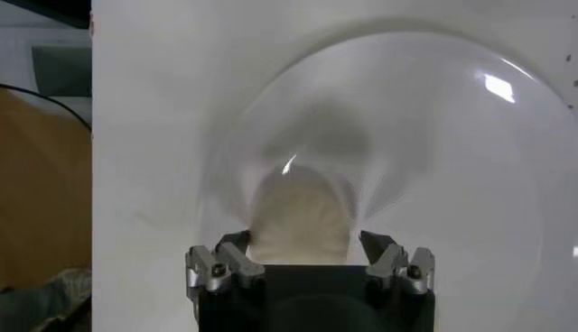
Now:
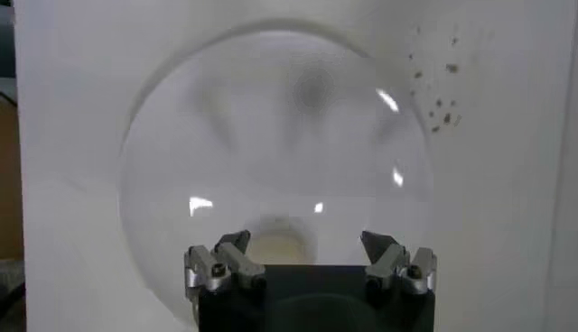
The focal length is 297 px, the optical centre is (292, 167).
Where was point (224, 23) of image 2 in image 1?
[326, 25]
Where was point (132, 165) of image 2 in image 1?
[216, 201]
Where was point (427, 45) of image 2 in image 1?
out of view
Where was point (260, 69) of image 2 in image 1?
[374, 80]
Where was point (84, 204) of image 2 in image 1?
[157, 243]
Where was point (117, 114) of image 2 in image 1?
[198, 138]
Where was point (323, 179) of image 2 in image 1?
[448, 220]
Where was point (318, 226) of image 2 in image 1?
[439, 281]
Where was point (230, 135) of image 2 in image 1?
[332, 164]
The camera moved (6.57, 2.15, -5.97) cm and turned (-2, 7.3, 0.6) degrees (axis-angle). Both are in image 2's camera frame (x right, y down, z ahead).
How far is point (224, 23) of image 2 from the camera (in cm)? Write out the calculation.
Same point in image 1: (326, 25)
Lens distortion: small
Corrected for the turn = (326, 25) rotated by (2, -7.3, -0.6) degrees = (287, 13)
Parallax in x = 287 - 224 = 63 px
Pixels from centre = 287 - 292 = -5 px
Depth = (focal length * move right - pixels from centre * move ahead) / parallax = (297 * 6.57 - (-5) * (-5.97)) / 63 = (1951.29 - 29.85) / 63 = 1921.44 / 63 = 30.5 cm
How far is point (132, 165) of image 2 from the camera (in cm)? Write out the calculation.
Same point in image 1: (216, 201)
Lens distortion: small
Corrected for the turn = (216, 201) rotated by (2, -7.3, -0.6) degrees = (175, 193)
Parallax in x = 175 - 132 = 43 px
Pixels from centre = 175 - 292 = -117 px
Depth = (focal length * move right - pixels from centre * move ahead) / parallax = (297 * 6.57 - (-117) * (-5.97)) / 43 = (1951.29 - 698.49) / 43 = 1252.8 / 43 = 29.1 cm
